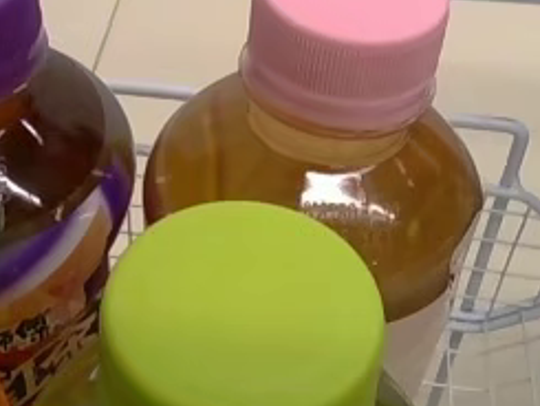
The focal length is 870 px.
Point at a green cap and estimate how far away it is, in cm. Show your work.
Position in the image: (239, 354)
Edge pixels: (100, 365), (382, 365)
Span in pixels = 382 - 100 = 282 px
Physical span ~ 2.6 cm
Depth = focal length * physical span / span in pixels = 870 * 2.6 / 282 = 8.0 cm
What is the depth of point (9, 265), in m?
0.143
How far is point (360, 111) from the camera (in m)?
0.131
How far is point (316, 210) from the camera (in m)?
0.140
